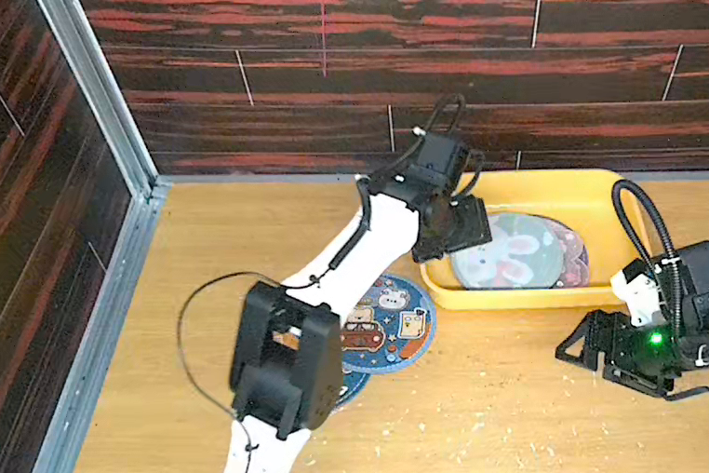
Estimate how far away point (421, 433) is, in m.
0.930
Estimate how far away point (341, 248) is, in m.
0.677
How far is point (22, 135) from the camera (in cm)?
90.5
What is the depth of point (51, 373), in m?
0.980
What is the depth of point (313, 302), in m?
0.623
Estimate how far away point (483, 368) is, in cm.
98.8
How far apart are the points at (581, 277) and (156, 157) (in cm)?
77.6
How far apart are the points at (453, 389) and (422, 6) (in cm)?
54.9
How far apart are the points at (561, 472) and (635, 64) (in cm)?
61.7
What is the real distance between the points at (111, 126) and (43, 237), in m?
0.258
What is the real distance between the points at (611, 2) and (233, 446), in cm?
75.7
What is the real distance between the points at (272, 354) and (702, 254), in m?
0.428
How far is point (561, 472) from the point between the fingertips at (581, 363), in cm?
15.6
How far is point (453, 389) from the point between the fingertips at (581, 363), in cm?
20.7
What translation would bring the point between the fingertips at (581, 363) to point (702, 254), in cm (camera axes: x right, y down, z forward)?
8.2, -13.7, -17.3
